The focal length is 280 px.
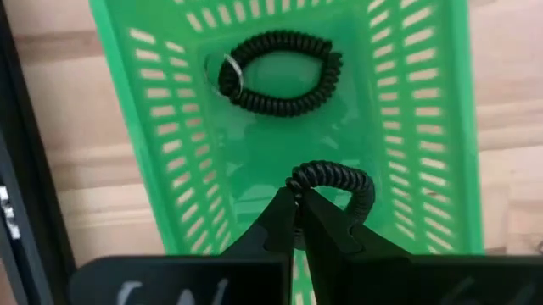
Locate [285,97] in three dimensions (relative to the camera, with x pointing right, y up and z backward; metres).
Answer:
(0.006, 0.031, -0.145)

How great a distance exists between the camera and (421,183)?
12.5 centimetres

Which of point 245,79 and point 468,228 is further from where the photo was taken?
point 245,79

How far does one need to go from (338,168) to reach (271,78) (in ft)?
0.205

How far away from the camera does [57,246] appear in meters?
0.155

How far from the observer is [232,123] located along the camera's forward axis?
148mm

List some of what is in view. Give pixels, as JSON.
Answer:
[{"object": "black spring keychain", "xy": [333, 183]}]

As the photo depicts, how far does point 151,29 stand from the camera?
4.26 inches

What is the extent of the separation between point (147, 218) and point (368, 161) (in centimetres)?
13.3

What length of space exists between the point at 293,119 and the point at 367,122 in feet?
0.132

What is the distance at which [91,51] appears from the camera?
144 mm

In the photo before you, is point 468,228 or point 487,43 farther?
point 487,43

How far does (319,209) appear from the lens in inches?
3.27

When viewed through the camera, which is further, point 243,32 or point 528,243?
point 528,243

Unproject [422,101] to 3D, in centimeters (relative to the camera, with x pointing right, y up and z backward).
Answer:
(6.1, 2.2, -11.1)

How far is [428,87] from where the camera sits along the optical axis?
0.348ft

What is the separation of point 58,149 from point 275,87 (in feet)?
0.416

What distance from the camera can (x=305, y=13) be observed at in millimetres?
138
